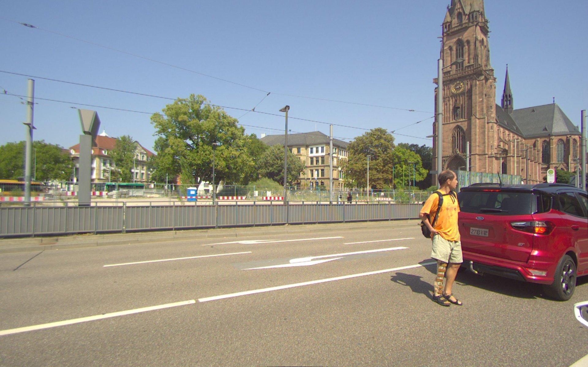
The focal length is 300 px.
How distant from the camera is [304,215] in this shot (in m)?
12.5

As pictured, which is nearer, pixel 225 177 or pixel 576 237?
pixel 576 237

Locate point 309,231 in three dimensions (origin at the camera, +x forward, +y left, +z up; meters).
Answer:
(11.33, -0.48, -1.65)

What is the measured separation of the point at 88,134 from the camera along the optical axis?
901 cm

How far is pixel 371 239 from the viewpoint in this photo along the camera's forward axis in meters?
9.03

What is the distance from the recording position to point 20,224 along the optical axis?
26.3ft

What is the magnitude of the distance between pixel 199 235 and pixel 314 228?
4.45 meters

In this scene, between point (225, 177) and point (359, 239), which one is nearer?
point (359, 239)

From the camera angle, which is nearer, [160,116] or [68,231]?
[68,231]

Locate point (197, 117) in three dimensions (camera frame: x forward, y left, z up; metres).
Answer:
(66.48, 21.84, 14.38)

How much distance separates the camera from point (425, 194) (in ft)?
13.2

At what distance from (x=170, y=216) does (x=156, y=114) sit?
181ft

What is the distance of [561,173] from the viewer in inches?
2861

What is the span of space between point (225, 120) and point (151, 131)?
1529 centimetres

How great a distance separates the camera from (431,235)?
400cm

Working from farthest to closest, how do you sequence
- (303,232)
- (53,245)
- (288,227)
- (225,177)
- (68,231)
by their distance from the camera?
(225,177) → (288,227) → (303,232) → (68,231) → (53,245)

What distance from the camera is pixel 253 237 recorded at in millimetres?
9626

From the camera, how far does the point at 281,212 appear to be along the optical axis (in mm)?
11957

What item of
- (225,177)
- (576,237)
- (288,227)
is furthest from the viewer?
(225,177)

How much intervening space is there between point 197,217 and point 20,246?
14.9 feet

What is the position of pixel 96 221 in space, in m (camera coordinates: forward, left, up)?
(8.90, 5.89, -1.01)

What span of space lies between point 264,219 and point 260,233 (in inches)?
45.9

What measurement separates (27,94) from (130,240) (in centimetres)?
1357
